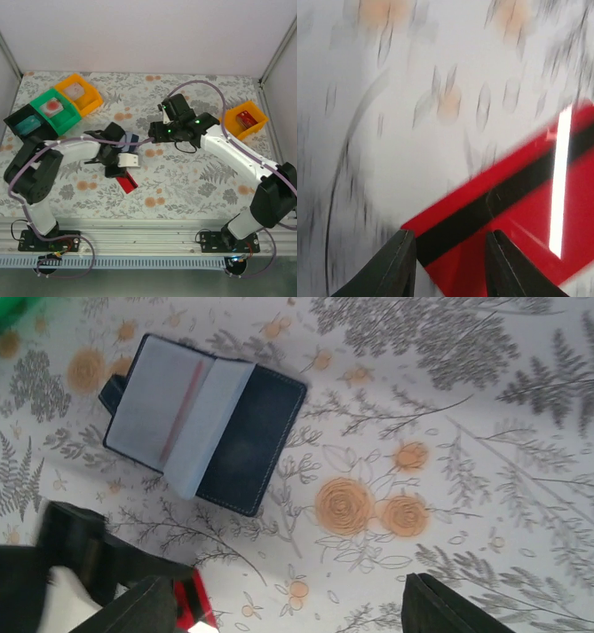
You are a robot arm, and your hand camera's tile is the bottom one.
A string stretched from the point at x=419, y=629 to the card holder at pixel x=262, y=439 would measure 0.21 metres.
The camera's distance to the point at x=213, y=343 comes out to 0.30 metres.
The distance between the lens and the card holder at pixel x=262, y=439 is 0.28 metres.
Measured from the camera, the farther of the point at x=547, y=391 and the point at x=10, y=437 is the point at x=10, y=437.
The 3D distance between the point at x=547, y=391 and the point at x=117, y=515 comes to 0.32 metres.
